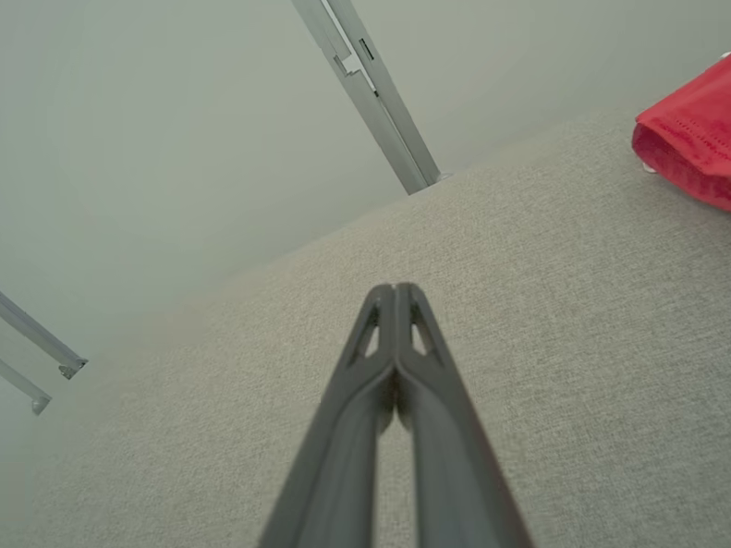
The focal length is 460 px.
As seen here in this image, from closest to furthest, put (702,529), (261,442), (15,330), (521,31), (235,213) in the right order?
(702,529), (261,442), (521,31), (235,213), (15,330)

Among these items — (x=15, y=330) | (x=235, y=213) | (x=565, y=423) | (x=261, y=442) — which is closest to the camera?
(x=565, y=423)

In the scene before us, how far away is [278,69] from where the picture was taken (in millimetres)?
733

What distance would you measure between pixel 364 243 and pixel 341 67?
0.405 meters

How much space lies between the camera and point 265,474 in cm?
28.6

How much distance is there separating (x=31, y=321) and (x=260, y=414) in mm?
1110

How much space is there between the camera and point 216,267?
98.3 centimetres

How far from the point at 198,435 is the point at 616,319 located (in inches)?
11.87

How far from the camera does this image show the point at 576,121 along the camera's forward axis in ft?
1.419

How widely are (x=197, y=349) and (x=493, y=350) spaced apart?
329 millimetres

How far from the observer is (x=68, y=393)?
61.5 cm

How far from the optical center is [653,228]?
25.9 cm

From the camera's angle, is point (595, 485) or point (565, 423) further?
point (565, 423)

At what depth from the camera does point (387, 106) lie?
754 millimetres

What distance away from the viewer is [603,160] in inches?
13.44

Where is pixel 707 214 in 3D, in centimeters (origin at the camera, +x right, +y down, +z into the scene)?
(19.1, -3.3, 24.6)

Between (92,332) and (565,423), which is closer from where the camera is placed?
(565,423)

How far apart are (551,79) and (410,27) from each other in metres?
0.233

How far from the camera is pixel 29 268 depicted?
3.439 feet

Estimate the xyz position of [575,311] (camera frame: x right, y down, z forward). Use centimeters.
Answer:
(11.4, 2.1, 24.5)

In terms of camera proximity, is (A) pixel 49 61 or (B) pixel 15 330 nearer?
(A) pixel 49 61

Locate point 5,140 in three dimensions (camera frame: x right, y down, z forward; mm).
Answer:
(-691, -255, 866)

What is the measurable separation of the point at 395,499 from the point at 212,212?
2.566ft
